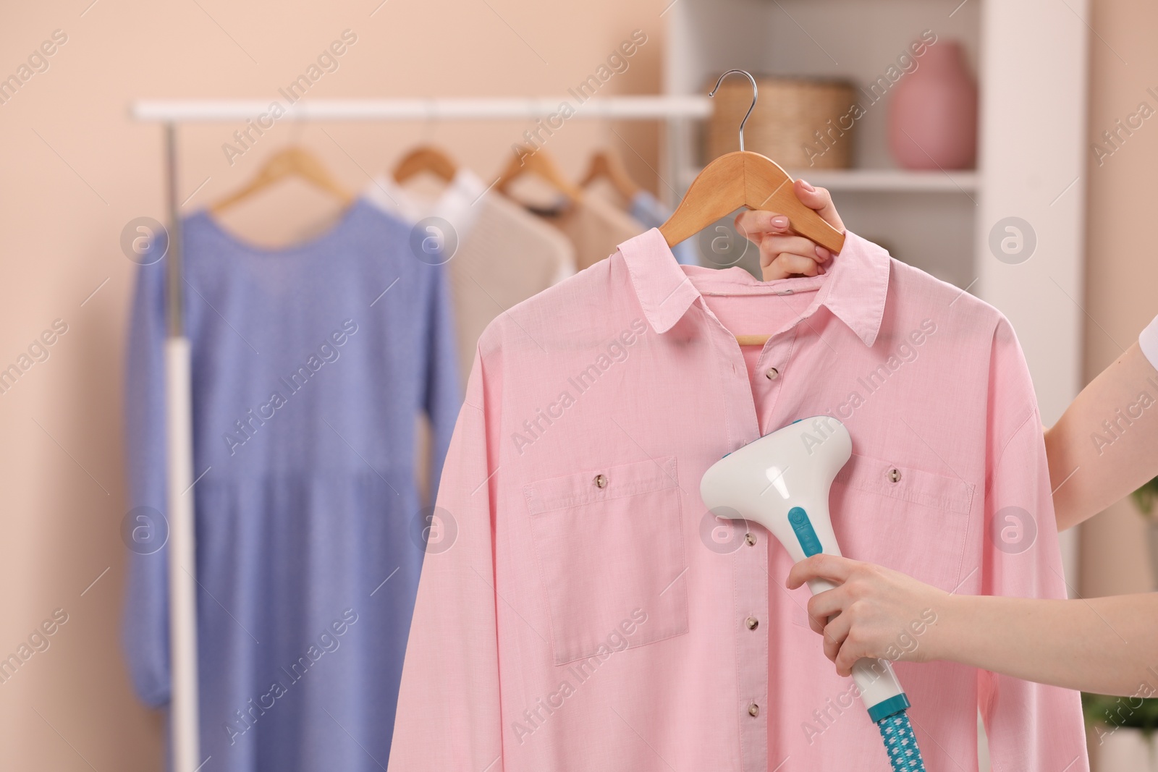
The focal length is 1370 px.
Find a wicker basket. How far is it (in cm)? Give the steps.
Position in the image: (787, 121)
Opposite edges: (711, 117), (855, 126)
Apparent size = sqrt((855 - 711)^2 + (126 - 117)^2) = 144 px
Actual size: about 21.1 cm
Distance = focal length * actual size / apparent size = 1370 * 21.1 / 144 = 200.7 cm
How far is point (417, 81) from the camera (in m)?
1.990
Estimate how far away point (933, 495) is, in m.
1.201
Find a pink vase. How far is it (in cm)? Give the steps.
Position in the image: (935, 112)
Opposite edges: (928, 168), (945, 40)
Apparent size = sqrt((945 - 928)^2 + (168 - 40)^2) = 129 px
Actual size: about 18.7 cm
Distance = focal length * actual size / apparent size = 1370 * 18.7 / 129 = 198.6 cm
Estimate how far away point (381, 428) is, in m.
1.622
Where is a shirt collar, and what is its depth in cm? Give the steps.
Position in the image: (833, 293)
Opposite edges: (629, 274), (886, 289)
Apparent size = sqrt((886 - 629)^2 + (289 - 274)^2) = 257 px
Actual size: about 22.5 cm
Distance = focal length * actual size / apparent size = 1370 * 22.5 / 257 = 119.9 cm
